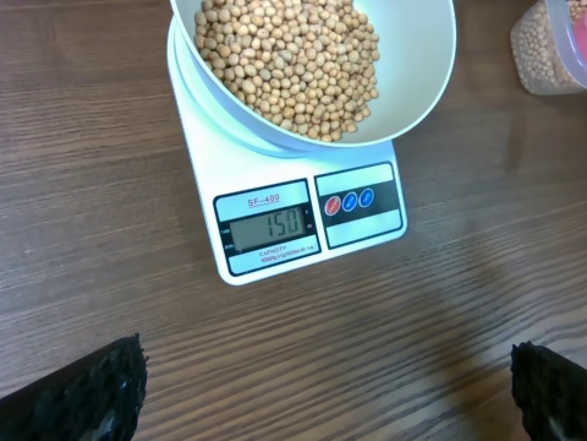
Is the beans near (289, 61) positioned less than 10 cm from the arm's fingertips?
No.
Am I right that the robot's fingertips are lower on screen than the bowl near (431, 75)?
Yes.
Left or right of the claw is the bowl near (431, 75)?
Right.
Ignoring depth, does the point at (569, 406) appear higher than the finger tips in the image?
No.
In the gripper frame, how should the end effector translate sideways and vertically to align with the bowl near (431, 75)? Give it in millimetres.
59 mm to the right, 45 mm up.
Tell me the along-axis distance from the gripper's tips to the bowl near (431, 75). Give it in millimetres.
About 197 mm.
